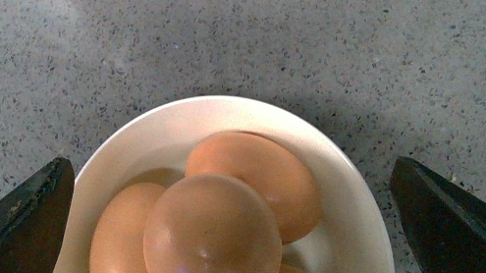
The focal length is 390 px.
Question: What translation, sideways and vertical only, points the jaws at the egg at (212, 238) (centimeters)? Roughly is fine.
Answer: left by 0; down by 2

